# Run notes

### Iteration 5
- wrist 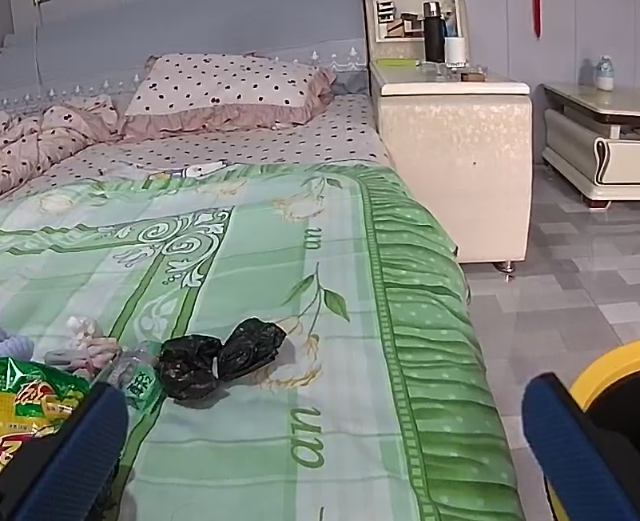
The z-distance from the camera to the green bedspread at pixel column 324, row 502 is 295mm.
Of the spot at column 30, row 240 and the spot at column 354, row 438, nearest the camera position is the spot at column 354, row 438.
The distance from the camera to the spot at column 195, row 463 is 340mm.
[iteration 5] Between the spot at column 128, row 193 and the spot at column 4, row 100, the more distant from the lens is the spot at column 4, row 100.

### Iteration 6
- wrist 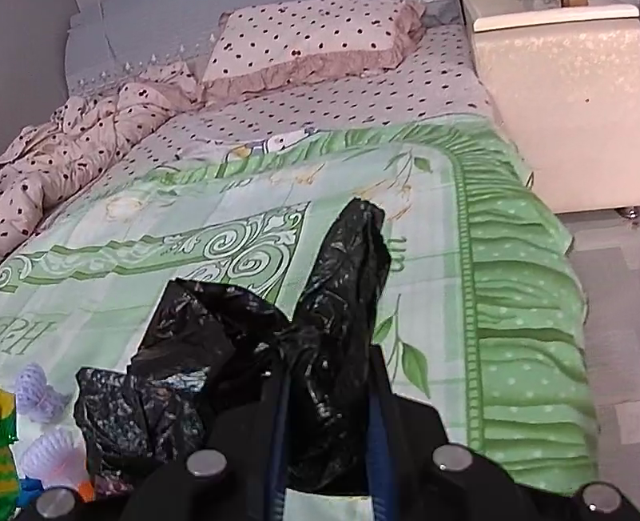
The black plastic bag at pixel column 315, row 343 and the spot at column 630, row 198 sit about 1358mm from each other.

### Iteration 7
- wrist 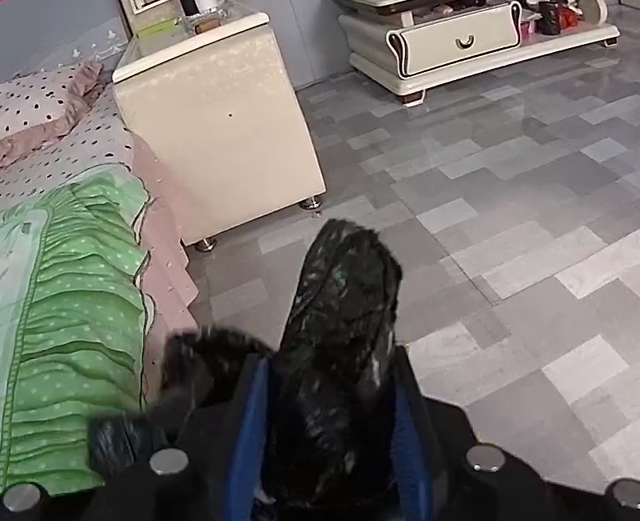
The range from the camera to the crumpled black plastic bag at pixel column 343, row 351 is 116mm.
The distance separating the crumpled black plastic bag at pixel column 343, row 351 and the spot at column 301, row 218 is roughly 1358mm.
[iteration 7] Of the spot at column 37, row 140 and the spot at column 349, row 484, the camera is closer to the spot at column 349, row 484.
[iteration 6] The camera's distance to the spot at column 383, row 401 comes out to 96mm.
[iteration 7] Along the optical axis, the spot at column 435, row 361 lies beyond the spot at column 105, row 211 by 198mm.
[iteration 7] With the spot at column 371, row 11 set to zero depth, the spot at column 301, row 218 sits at -286mm.
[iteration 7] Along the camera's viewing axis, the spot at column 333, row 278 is 126mm out.
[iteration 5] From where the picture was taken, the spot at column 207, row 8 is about 2029mm away.
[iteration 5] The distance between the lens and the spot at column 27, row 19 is 2240mm.
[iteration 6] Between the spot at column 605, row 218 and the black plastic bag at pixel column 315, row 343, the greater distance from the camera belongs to the spot at column 605, row 218.
